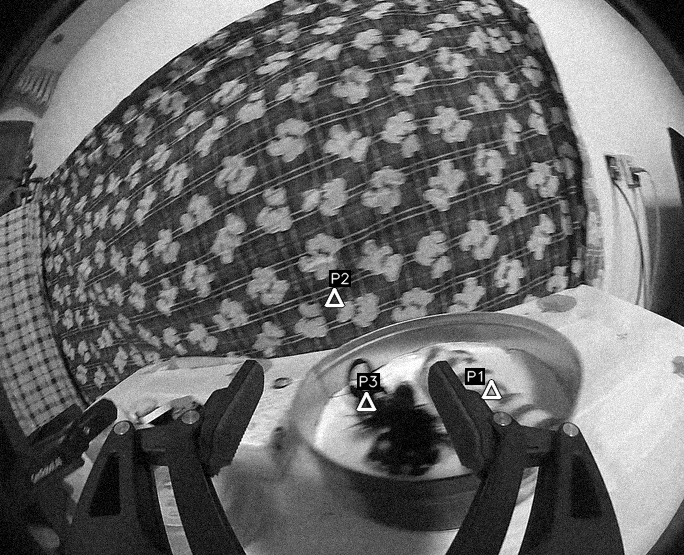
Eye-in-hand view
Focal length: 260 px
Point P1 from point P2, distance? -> About 30.5 centimeters apart.
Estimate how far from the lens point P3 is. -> 24.2 centimeters or so.
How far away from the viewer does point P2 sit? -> Roughly 45.2 centimeters from the viewpoint.
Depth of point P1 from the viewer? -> It's 19.8 centimeters away.
